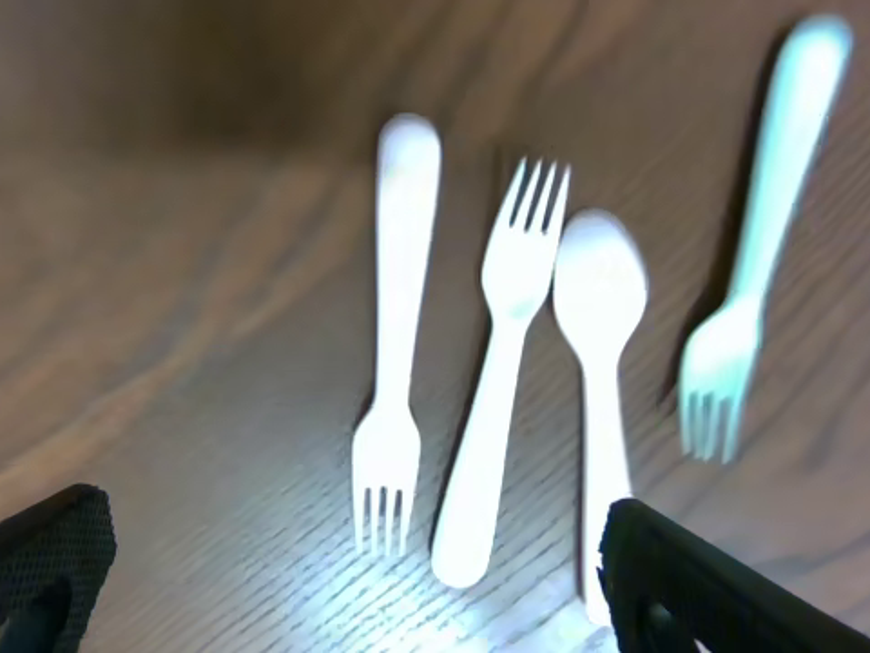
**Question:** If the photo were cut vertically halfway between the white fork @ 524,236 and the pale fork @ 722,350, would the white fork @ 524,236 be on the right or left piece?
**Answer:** Left

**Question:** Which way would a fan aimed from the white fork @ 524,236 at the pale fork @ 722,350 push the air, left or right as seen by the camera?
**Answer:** Right

